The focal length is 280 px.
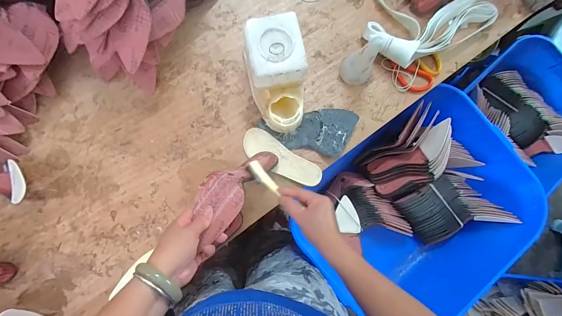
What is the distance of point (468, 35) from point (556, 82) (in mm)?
880

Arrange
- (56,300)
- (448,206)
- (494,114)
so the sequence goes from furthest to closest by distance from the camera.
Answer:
(494,114)
(448,206)
(56,300)

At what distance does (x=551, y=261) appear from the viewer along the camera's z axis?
4.754ft

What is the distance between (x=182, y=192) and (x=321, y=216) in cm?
31.1

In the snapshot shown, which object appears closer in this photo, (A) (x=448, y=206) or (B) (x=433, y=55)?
(B) (x=433, y=55)

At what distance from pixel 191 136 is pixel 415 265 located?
0.767 meters

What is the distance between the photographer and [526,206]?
78.4 centimetres

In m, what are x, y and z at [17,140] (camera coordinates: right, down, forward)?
(-0.538, -0.036, 0.570)

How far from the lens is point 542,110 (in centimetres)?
119.2

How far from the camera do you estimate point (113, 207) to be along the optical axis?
0.582m

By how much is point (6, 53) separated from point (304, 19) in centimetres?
57.8

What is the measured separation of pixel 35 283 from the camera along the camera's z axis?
1.830ft

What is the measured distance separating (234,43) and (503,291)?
1.493m

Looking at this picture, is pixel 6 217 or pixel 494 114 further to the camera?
pixel 494 114

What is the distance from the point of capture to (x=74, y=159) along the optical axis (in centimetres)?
58.2

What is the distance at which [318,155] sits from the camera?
621mm

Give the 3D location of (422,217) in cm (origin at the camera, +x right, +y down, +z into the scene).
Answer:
(42.0, 17.6, 82.6)

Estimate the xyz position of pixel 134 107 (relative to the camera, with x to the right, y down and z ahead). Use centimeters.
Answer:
(-31.5, -11.0, 60.1)

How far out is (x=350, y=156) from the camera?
826 mm

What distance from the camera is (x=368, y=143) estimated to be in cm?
83.7

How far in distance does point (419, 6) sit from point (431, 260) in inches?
28.01

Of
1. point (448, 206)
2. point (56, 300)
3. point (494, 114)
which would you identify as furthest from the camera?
point (494, 114)
